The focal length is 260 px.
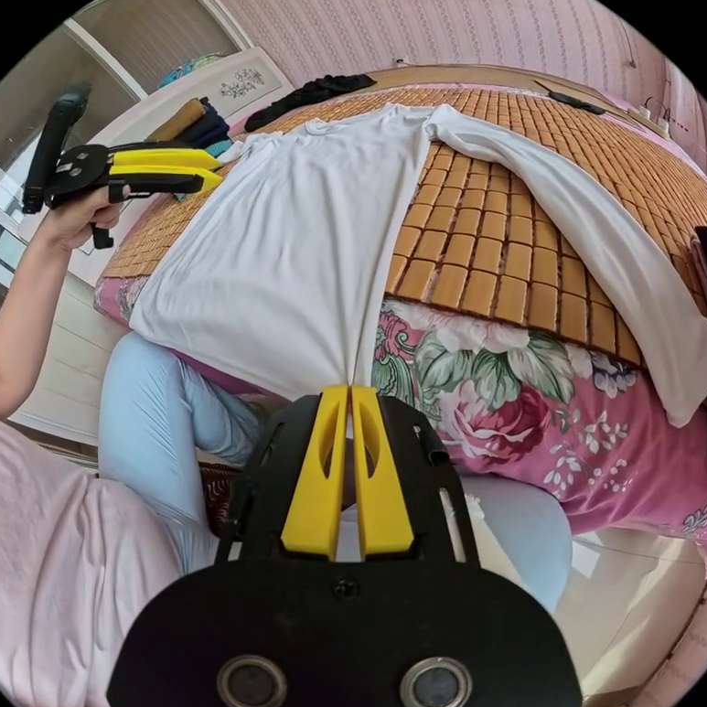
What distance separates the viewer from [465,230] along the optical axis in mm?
232

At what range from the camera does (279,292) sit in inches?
10.56

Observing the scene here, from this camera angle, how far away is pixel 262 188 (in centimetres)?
43.4

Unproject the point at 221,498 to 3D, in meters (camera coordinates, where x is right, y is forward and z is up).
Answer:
(-0.300, 0.472, -0.319)

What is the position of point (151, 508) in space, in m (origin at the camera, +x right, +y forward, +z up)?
(-0.329, 0.285, -0.239)

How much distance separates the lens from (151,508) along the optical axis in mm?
292

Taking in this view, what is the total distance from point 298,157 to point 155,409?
23.44 inches

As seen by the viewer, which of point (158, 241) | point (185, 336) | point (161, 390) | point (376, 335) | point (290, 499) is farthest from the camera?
point (158, 241)

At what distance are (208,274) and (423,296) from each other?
12.38 inches

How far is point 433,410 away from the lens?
0.193 meters

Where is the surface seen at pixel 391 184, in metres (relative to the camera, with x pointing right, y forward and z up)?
(0.050, 0.296, 0.220)

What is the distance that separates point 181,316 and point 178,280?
9.1 centimetres

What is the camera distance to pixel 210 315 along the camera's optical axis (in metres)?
0.306

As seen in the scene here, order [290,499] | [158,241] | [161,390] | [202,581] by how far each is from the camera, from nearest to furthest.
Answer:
[202,581], [290,499], [161,390], [158,241]

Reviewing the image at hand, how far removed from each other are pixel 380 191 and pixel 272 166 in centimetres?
36.5

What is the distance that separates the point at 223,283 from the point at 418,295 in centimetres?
25.6

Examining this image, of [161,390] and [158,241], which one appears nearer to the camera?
[161,390]

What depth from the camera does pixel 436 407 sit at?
0.629 ft

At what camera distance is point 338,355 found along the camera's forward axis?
0.216 m

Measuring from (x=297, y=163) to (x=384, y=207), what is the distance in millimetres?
311

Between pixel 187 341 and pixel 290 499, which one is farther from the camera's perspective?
pixel 187 341

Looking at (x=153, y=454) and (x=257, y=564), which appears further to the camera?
(x=153, y=454)

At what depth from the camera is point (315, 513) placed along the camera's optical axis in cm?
5.9
